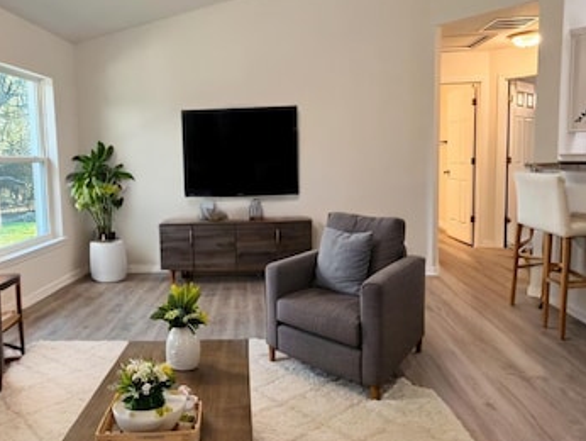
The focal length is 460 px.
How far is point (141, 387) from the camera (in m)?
1.59
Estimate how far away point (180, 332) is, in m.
2.04
